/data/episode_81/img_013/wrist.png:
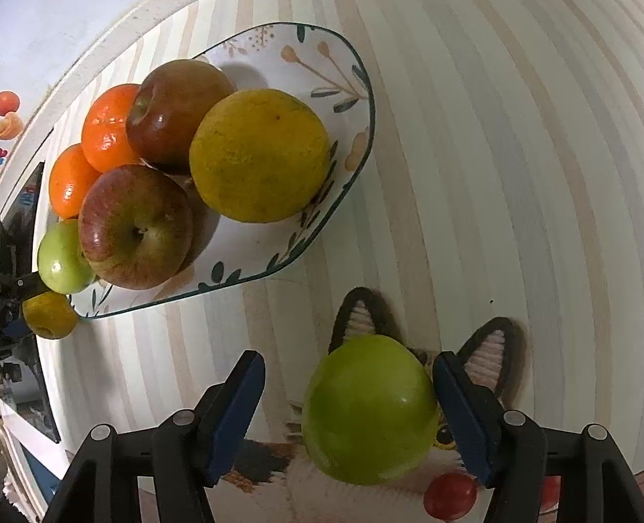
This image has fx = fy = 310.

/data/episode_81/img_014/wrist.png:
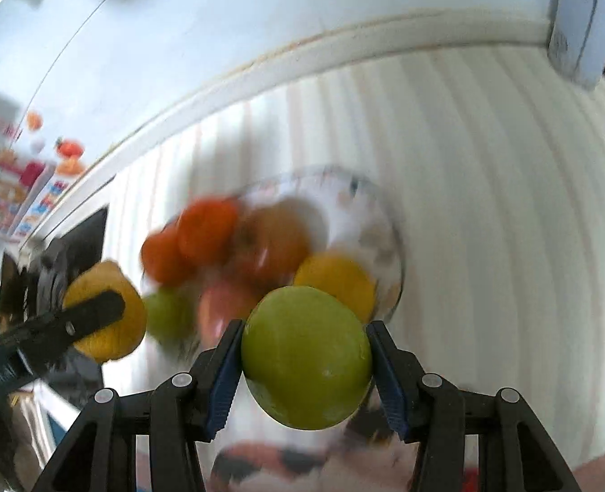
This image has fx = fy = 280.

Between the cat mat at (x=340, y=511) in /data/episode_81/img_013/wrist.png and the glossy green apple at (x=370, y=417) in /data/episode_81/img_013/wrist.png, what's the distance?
About 10.2 cm.
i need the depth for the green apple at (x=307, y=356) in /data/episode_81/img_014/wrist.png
About 8.9 cm.
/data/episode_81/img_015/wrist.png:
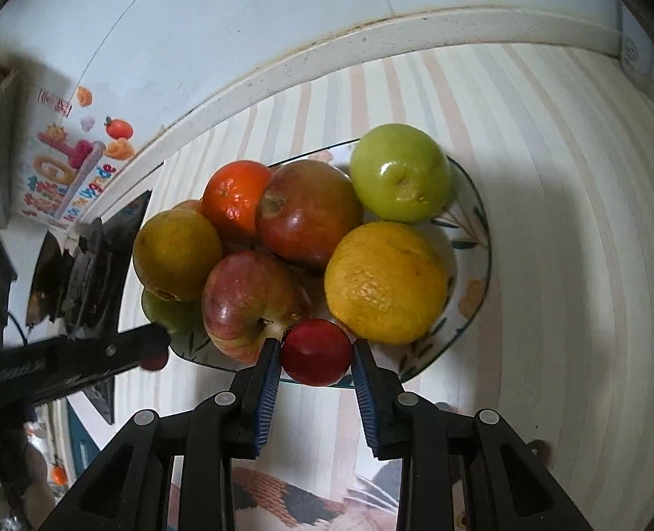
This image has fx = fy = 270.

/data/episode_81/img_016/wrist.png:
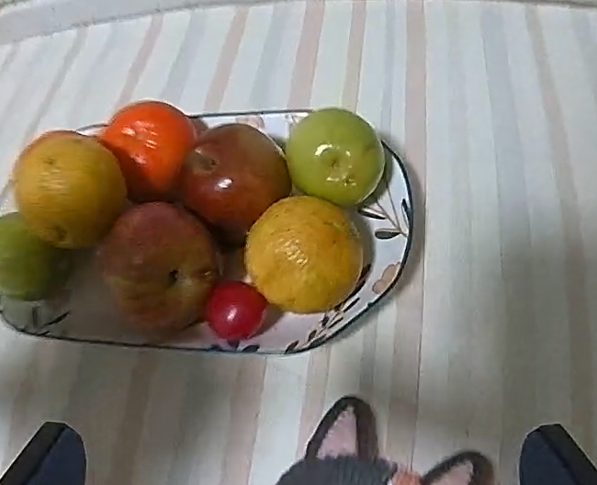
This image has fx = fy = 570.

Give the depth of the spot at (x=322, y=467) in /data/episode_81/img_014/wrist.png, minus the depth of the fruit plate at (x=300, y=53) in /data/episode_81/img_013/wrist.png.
3.9 cm.
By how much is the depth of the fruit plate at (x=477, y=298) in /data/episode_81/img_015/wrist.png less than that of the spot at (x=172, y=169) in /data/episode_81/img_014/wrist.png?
22.7 cm.
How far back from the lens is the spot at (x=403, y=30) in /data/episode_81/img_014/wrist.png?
About 22.2 cm.
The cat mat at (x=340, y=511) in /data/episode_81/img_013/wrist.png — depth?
About 13.4 cm.
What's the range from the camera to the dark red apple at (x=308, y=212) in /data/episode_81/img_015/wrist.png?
About 13.4 cm.
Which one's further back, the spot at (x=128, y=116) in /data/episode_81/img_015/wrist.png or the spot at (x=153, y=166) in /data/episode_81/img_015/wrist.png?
The spot at (x=153, y=166) in /data/episode_81/img_015/wrist.png.
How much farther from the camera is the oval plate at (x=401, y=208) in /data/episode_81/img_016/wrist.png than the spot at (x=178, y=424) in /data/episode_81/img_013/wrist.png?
23.6 cm.
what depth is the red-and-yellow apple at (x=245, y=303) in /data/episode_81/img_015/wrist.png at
About 12.9 cm.
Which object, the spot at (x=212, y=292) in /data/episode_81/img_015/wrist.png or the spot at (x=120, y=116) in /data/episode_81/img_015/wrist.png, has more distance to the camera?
The spot at (x=120, y=116) in /data/episode_81/img_015/wrist.png.
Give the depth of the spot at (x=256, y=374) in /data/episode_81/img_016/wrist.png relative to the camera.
About 29.8 cm.
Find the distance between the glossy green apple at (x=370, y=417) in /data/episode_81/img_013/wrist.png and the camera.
About 9.1 cm.
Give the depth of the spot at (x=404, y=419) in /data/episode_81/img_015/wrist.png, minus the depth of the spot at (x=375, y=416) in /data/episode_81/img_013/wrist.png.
-2.0 cm.
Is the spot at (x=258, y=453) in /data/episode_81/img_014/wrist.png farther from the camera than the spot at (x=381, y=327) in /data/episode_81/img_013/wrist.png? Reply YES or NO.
YES.
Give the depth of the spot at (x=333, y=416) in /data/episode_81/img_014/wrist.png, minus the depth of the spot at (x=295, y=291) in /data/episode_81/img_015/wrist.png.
-5.2 cm.
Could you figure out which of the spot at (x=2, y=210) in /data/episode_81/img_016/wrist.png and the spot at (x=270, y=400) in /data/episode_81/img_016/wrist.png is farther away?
The spot at (x=2, y=210) in /data/episode_81/img_016/wrist.png.
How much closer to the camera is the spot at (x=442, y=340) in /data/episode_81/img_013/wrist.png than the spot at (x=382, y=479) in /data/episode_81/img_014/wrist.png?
3.5 cm.
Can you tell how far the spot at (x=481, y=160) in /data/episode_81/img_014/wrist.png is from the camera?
About 19.7 cm.
